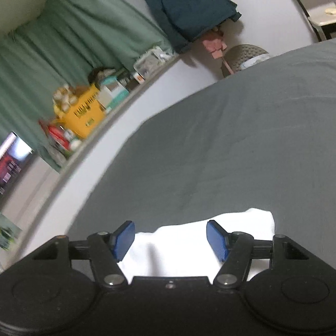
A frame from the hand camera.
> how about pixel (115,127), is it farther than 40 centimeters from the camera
Yes.
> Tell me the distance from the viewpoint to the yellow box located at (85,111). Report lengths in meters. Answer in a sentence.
In this image, the depth of the yellow box located at (85,111) is roughly 1.157 meters.
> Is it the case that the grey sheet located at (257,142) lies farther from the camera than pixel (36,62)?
No.
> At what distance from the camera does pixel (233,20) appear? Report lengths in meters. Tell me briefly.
The camera is separated from pixel (233,20) by 1.099 meters.
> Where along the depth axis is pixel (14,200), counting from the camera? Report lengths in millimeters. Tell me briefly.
Looking through the camera, pixel (14,200) is about 578 millimeters away.
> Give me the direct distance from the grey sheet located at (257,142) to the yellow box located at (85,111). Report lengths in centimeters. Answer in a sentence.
The estimated distance from the yellow box located at (85,111) to the grey sheet located at (257,142) is 116.6 centimeters.
